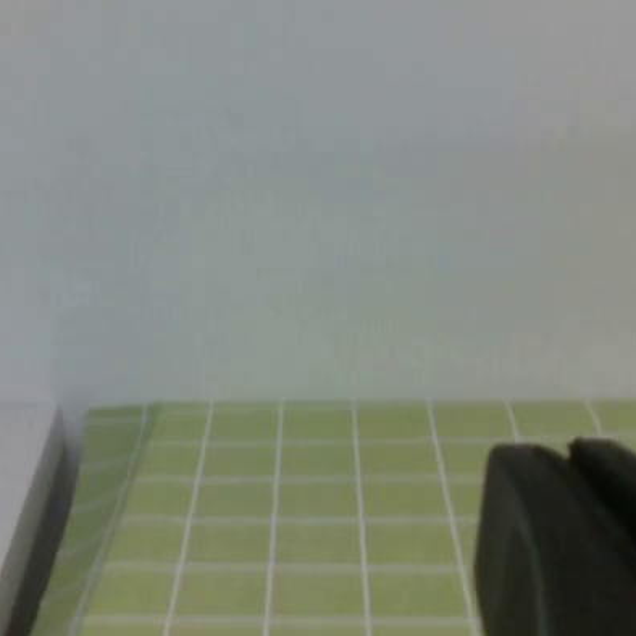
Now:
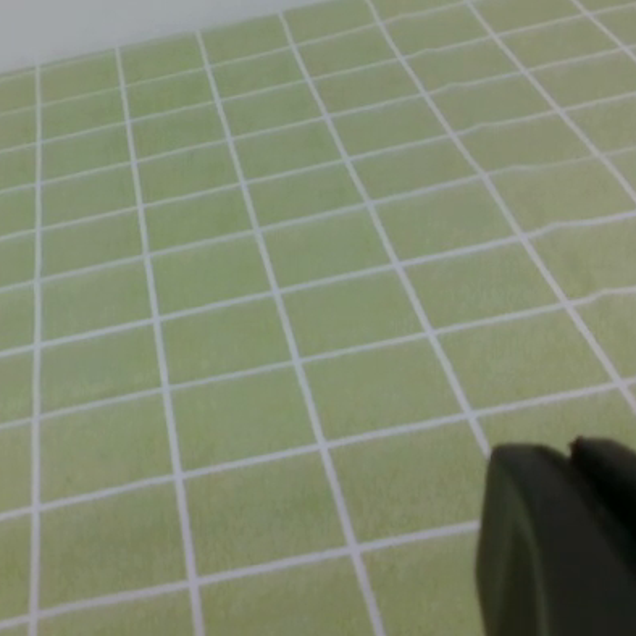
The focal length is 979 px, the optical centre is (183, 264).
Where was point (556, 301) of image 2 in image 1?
out of view
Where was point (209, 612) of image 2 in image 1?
out of view
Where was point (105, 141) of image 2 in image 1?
[334, 489]
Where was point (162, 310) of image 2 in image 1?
out of view
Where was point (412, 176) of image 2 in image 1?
hidden
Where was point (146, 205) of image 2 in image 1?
[367, 567]
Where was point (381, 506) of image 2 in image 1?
out of view
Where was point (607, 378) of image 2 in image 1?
out of view
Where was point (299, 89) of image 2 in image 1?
hidden
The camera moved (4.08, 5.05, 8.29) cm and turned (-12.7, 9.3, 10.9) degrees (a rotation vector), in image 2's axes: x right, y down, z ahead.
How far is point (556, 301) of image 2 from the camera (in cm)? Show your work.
In image 1: out of view, so can't triangulate
Depth by eye ≈ 33.3 cm
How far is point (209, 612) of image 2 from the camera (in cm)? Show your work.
In image 1: out of view, so can't triangulate
Depth by eye ≈ 26.9 cm
